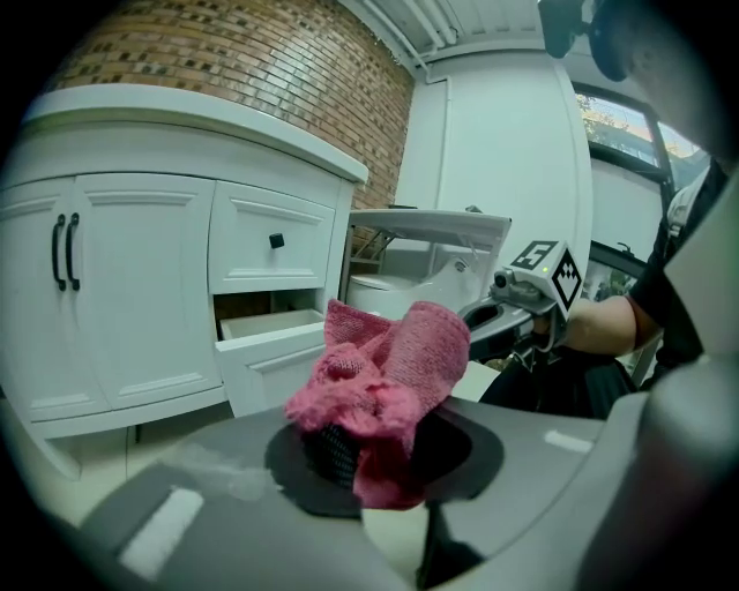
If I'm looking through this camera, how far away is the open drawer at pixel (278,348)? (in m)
0.205
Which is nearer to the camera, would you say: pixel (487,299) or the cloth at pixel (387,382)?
cloth at pixel (387,382)
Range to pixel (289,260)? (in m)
0.392
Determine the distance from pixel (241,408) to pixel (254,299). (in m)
0.721
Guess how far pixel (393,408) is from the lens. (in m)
0.061
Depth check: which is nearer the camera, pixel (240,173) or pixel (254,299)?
pixel (240,173)
